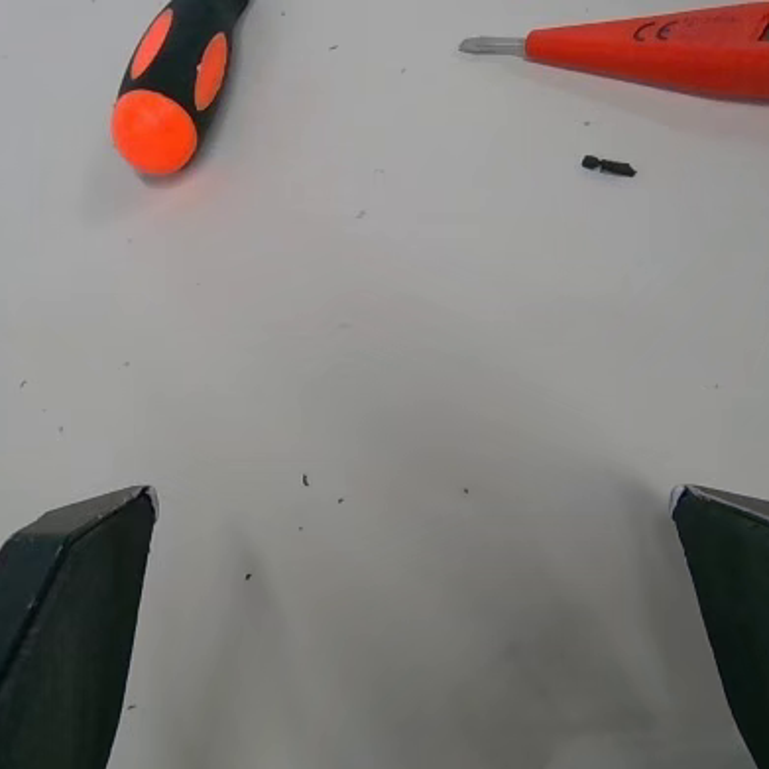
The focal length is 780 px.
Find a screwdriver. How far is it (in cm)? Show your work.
Position in the image: (177, 69)
Opposite edges: (128, 64), (219, 94)
Span in the image = √((219 - 128)² + (94 - 64)²) = 96 px
Real span ≈ 2.3 cm
Distance from the camera = focal length × real span / span in the image = 780 × 2.3 / 96 = 18.7 cm
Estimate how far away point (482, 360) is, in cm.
13.3
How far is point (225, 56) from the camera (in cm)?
19.8
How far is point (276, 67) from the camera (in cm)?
19.3
